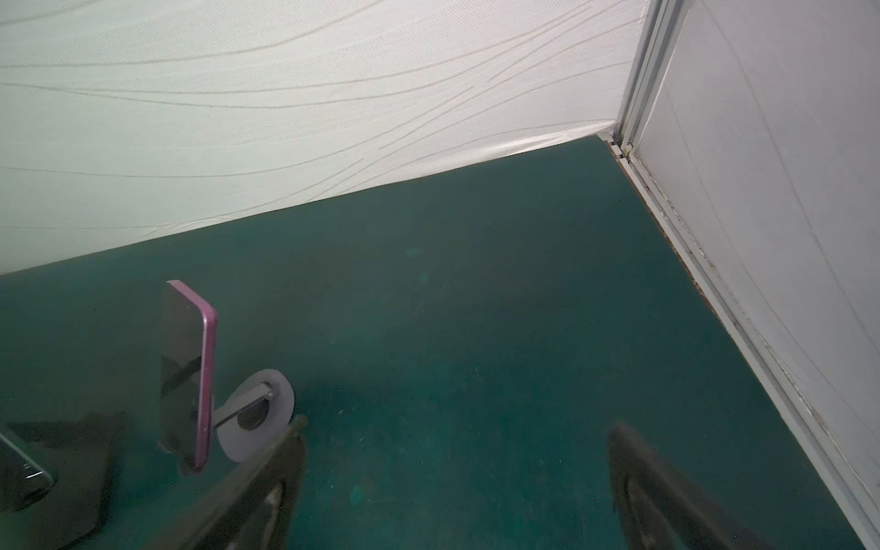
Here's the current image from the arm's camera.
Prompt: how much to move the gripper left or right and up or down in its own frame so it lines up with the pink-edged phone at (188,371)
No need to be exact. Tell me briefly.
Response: Move 22 centimeters to the left and 10 centimeters down.

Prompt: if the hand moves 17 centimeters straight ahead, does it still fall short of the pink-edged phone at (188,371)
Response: No

